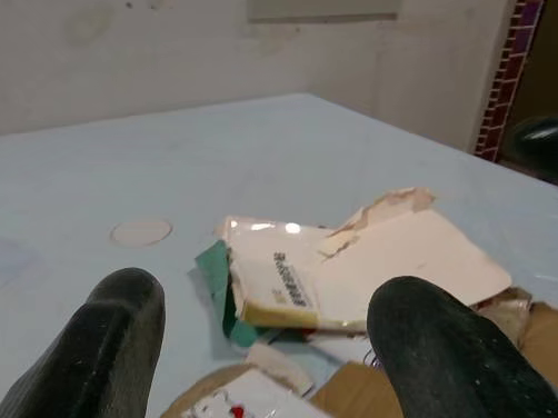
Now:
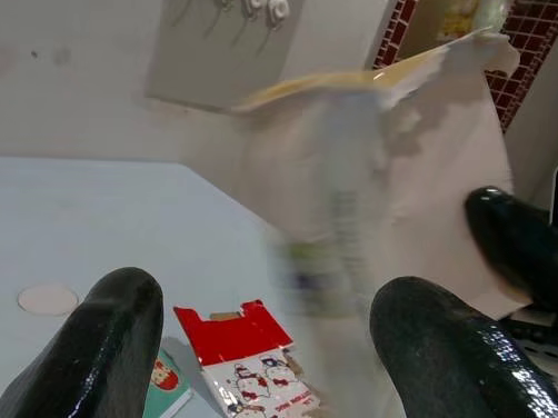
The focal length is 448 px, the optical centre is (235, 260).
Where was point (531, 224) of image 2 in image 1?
out of view
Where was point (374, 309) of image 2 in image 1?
on the gripper
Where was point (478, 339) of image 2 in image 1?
on the gripper
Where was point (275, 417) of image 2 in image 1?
hidden
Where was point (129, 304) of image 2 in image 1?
on the gripper
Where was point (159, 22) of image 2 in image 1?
out of view
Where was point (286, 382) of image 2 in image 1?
hidden
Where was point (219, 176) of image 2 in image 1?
[347, 96]
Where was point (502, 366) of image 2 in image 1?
on the gripper
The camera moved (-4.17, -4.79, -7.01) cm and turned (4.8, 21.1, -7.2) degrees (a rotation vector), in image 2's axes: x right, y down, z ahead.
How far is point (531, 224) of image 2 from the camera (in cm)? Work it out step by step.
In image 1: out of view, so can't triangulate
Depth by eye ≈ 19.0 cm
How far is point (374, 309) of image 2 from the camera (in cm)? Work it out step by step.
In image 1: it moves with the camera, so can't triangulate
Depth by eye ≈ 10.5 cm
